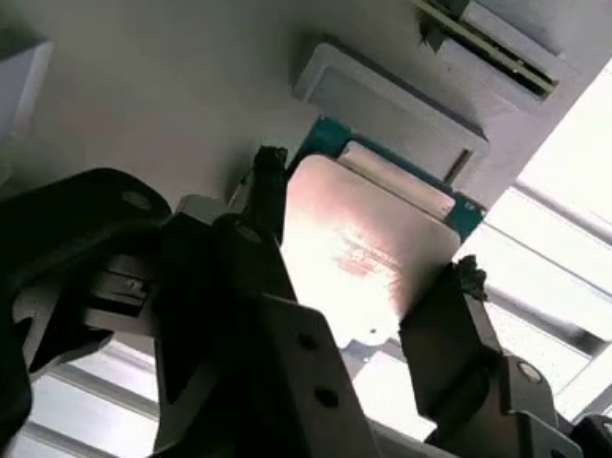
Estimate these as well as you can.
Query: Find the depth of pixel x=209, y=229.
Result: Looks like 11.2 cm.
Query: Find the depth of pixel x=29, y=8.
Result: Looks like 18.5 cm.
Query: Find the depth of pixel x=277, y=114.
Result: Looks like 19.4 cm.
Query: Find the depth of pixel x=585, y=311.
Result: Looks like 22.9 cm.
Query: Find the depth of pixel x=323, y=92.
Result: Looks like 18.0 cm.
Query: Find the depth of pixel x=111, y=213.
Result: Looks like 10.1 cm.
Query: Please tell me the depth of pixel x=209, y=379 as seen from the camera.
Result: It's about 9.1 cm away.
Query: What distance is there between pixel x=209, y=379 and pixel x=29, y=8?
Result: It's about 14.3 cm.
